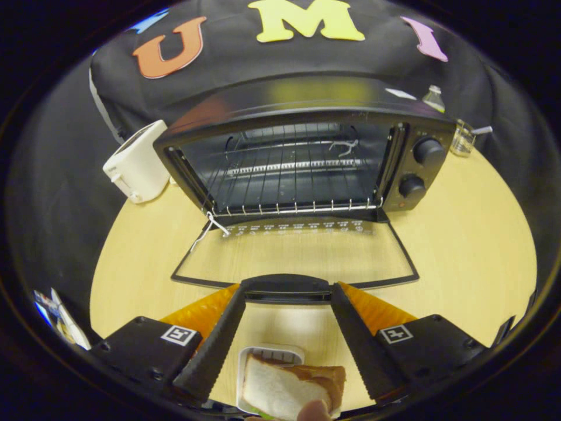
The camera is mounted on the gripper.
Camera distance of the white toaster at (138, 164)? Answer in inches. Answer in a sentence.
I'd say 12.5 in.
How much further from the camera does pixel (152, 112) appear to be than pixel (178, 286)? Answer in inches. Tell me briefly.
Approximately 9.5 in.
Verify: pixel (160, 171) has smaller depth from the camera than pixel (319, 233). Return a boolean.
False
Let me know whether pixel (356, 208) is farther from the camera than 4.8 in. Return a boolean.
True
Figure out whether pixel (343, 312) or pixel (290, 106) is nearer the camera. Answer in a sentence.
The nearer one is pixel (343, 312).
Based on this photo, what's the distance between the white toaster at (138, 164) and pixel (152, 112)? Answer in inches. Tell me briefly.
Best guess: 16.0 in.
